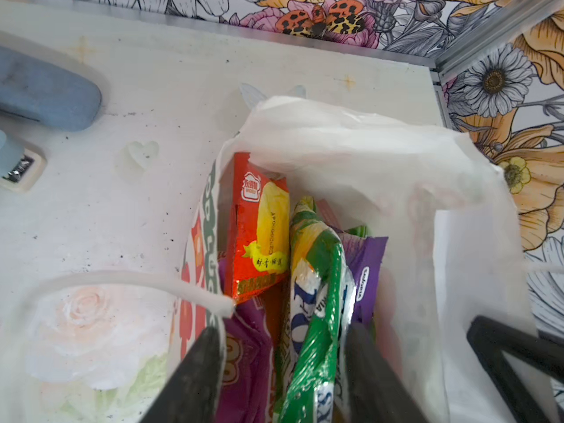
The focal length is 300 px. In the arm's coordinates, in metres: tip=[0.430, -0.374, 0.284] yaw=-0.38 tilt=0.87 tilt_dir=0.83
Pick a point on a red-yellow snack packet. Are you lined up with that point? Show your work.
Red-yellow snack packet: pixel (257, 245)
Where the gripper would land if it went straight down: (187, 302)
Gap right in the image: about 0.018 m
Gap up in the image: about 0.038 m
Image right, in the arm's axes = (cos(yaw), sin(yaw)) = (cos(-0.38), sin(-0.38)) = (0.929, -0.371)
Image up, in the arm's axes = (-sin(yaw), cos(yaw)) = (0.371, 0.929)
Move = gap right * image right + gap up * image up = 0.018 * (0.929, -0.371) + 0.038 * (0.371, 0.929) = (0.031, 0.029) m
Target = tip + move = (0.430, -0.374) + (0.031, 0.029) = (0.461, -0.345) m
Distance to move = sqrt(0.031^2 + 0.029^2) = 0.042 m
Lined up (within 0.02 m)? 0.042 >= 0.02, so no
